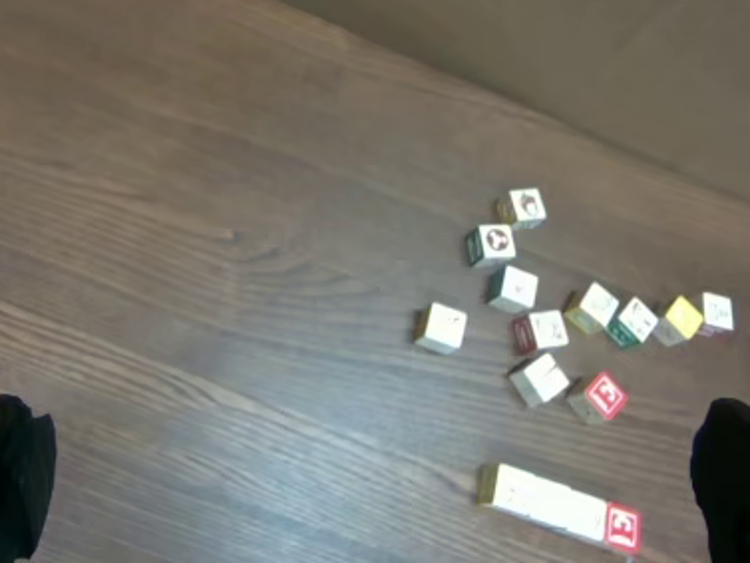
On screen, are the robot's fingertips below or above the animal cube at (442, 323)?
below
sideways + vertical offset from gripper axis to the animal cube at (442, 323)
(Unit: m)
right 0.075, then down 0.246
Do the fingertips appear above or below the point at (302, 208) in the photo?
below
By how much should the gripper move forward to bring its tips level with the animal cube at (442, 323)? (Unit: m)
0.363
